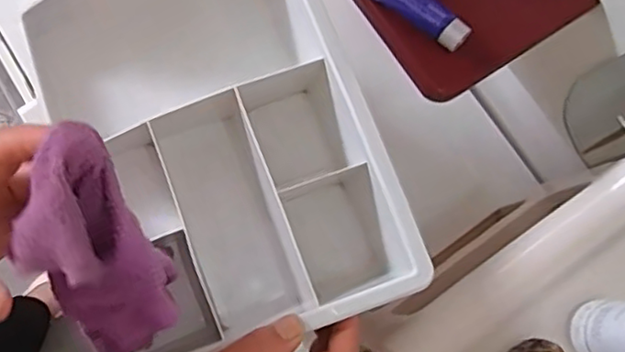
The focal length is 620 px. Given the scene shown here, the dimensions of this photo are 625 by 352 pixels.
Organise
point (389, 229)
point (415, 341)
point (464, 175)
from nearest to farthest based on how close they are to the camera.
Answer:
point (389, 229) → point (415, 341) → point (464, 175)

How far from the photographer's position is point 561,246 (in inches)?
17.49

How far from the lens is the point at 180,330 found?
0.421 meters

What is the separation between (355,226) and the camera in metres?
0.455

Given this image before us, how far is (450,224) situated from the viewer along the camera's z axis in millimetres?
624

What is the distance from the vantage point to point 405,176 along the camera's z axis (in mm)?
652

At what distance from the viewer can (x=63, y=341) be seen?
1.209m

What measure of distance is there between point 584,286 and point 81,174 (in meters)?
0.332

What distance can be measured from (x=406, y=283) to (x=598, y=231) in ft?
0.500

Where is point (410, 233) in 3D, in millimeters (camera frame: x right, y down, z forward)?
(57, 34, 389)

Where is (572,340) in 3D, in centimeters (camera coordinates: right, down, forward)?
(16.3, 10.5, 43.0)

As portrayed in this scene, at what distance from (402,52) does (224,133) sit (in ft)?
0.434

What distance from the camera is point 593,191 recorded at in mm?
466

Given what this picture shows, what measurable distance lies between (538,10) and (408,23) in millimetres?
84

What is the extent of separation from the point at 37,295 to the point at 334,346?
1.020 m

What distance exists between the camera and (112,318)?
1.044 ft

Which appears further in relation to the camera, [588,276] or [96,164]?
[588,276]

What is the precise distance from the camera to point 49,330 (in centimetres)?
120.4

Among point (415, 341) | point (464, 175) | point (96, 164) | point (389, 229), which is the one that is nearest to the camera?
point (96, 164)

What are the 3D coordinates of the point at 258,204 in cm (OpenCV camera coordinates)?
(-3.9, 2.0, 43.2)

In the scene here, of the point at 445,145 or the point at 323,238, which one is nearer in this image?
the point at 323,238

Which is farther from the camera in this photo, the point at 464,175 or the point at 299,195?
the point at 464,175

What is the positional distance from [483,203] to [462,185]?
26 mm
